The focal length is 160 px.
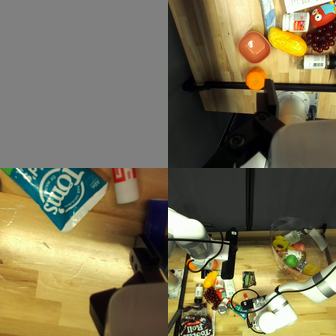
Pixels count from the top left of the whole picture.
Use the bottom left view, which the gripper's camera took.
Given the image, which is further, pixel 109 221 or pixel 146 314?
pixel 109 221

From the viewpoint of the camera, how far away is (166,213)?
0.433 ft

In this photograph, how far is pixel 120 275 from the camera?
0.572 ft

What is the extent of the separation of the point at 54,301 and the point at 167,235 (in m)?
0.135

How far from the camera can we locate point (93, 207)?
14.8 centimetres

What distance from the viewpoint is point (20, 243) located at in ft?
0.528

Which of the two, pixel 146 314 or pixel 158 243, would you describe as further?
pixel 158 243

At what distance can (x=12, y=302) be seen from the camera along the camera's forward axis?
0.188 metres

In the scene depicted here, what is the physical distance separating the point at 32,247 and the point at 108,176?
0.096 metres

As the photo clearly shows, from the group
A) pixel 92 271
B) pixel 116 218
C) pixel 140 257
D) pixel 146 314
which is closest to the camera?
pixel 146 314

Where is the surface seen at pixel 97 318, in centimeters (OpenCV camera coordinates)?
(0.7, 3.5, 8.8)

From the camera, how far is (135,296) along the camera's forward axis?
0.237 feet

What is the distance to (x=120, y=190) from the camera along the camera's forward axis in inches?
5.07

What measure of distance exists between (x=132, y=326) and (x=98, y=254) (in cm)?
10.6

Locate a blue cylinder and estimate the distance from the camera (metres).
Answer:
(158, 219), 0.134 metres

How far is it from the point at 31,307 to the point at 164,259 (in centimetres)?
15.0

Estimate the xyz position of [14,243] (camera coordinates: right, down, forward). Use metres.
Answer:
(-0.067, -0.009, 0.161)

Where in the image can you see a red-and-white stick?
[126, 185]

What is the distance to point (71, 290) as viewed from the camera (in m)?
0.182
